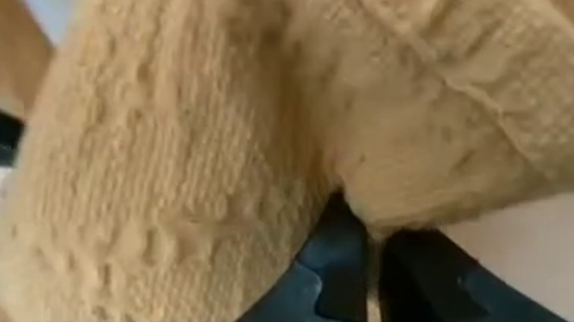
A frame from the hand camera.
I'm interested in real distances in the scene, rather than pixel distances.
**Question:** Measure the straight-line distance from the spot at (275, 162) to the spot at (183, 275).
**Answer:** approx. 2.7cm

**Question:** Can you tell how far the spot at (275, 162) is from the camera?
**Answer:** approx. 8.8cm

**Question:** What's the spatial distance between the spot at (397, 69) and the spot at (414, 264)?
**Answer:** approx. 2.9cm

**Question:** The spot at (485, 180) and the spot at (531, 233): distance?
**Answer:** approx. 11.9cm

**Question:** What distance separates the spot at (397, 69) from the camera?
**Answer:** approx. 7.6cm

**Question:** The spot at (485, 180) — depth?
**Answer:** approx. 7.8cm

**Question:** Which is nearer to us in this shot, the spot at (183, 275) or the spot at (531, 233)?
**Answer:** the spot at (183, 275)

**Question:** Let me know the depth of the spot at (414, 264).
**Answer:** approx. 7.4cm

